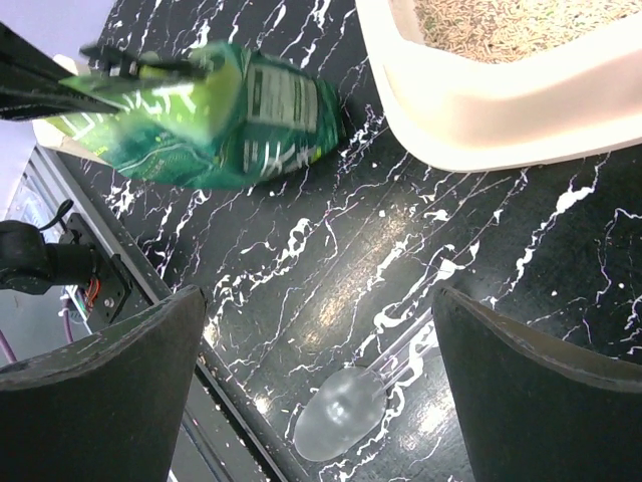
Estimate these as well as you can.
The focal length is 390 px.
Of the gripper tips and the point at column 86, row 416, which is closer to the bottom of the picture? The point at column 86, row 416
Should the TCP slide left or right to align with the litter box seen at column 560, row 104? Right
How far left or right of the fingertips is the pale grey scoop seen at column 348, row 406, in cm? 2.5 centimeters right
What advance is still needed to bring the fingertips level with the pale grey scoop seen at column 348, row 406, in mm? 44 millimeters
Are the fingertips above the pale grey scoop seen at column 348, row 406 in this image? Yes
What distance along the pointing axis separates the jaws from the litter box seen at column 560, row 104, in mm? 105 millimeters
